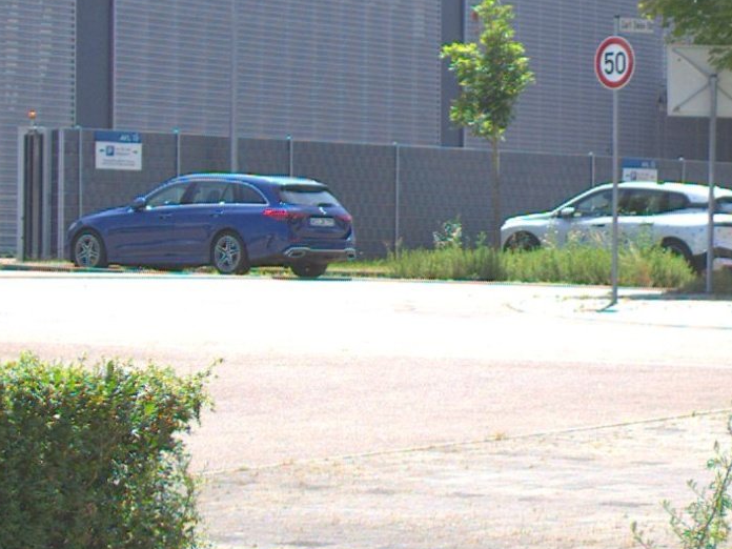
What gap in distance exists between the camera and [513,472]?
59.2 feet

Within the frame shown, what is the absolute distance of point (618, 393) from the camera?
81.0 feet

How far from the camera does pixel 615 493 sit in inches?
660

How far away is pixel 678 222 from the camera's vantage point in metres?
58.5

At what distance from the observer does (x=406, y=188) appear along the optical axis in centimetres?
6043

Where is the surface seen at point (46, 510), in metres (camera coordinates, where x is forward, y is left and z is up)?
(9.27, 0.82, -0.60)

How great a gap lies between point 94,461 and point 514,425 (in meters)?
12.3

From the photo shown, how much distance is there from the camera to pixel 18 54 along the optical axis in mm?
73516

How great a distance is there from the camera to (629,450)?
778 inches

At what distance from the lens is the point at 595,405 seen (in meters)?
23.3

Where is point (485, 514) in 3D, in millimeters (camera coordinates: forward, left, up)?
(15680, -519, -1036)

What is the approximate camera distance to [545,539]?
47.7 feet

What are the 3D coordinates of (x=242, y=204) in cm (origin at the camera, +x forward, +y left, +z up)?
(5115, 175, 99)
